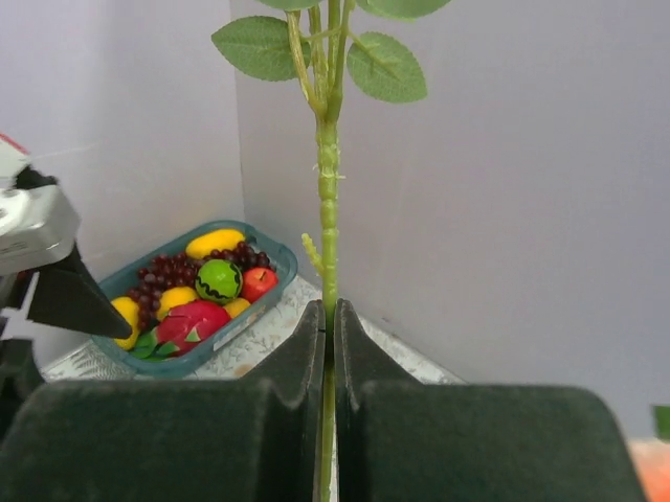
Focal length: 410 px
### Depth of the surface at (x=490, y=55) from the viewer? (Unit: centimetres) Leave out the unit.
47.6

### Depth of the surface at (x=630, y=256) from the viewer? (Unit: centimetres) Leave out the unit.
48.2

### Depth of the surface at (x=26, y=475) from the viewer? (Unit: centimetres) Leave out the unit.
2.9

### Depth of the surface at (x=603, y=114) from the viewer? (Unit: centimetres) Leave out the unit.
43.3

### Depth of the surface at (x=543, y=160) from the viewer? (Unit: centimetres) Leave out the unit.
49.4

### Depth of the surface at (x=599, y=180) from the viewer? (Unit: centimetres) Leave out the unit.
46.6

